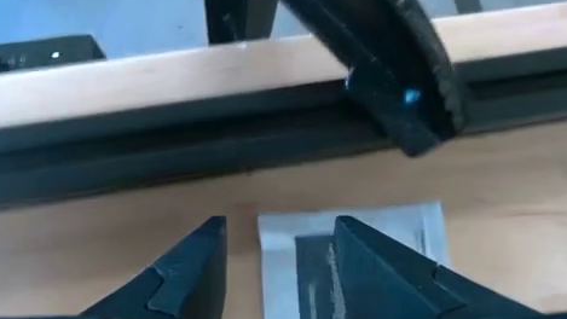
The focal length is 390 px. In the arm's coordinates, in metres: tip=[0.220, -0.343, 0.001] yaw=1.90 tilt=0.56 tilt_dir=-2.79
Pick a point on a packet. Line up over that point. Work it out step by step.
Packet: at (316, 290)
Going straight down, the gripper lands at: (283, 230)
Error right in the image: about 0.009 m
Error up in the image: about -0.017 m
Image right, in the arm's axes = (cos(yaw), sin(yaw)) = (cos(1.90), sin(1.90)) = (-0.323, 0.946)
Image up, in the arm's axes = (-sin(yaw), cos(yaw)) = (-0.946, -0.323)
Move = error right * image right + error up * image up = 0.009 * (-0.323, 0.946) + (-0.017) * (-0.946, -0.323) = (0.013, 0.014) m
New position = tip + move = (0.220, -0.343) + (0.013, 0.014) = (0.233, -0.329) m
Distance to move = sqrt(0.013^2 + 0.014^2) = 0.019 m
Lined up before moving (within 0.02 m)? 0.019 < 0.02, so yes
